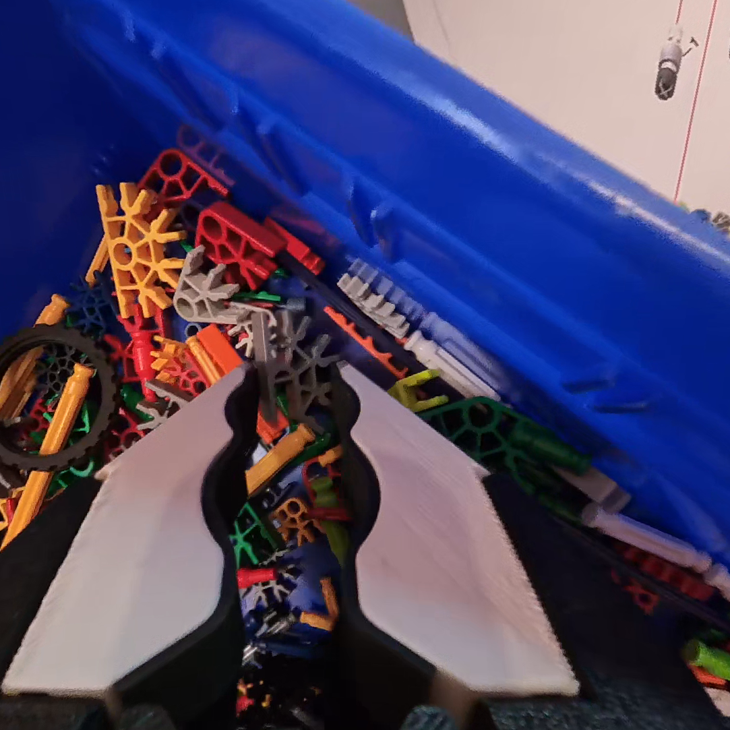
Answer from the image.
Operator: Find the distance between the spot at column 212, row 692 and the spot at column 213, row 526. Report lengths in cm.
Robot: 2.4
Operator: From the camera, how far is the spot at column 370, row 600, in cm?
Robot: 7.0
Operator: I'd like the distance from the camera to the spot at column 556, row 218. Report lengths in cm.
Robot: 6.3
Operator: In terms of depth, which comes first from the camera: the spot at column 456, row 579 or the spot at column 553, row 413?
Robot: spot at column 456, row 579
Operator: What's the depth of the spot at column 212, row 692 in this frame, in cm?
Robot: 6.7
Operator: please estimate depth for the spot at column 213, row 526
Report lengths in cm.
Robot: 8.0
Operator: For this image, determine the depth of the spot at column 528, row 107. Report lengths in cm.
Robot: 14.4
